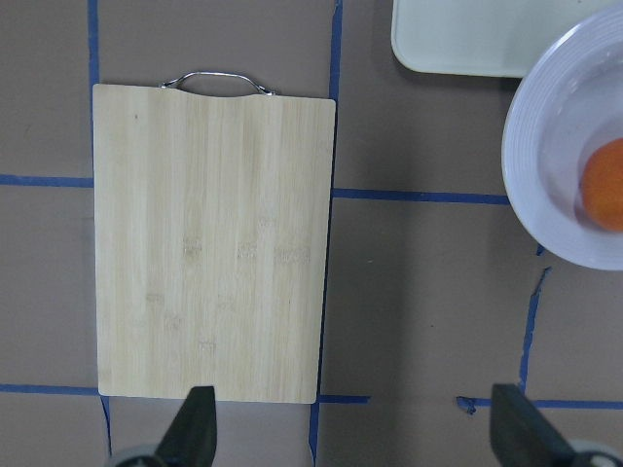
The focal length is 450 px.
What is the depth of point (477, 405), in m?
0.528
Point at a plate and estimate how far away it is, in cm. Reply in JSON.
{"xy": [566, 112], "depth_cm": 41.1}
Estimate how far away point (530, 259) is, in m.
0.497
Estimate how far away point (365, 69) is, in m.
0.460
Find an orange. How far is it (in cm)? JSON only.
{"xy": [602, 177], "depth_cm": 39.8}
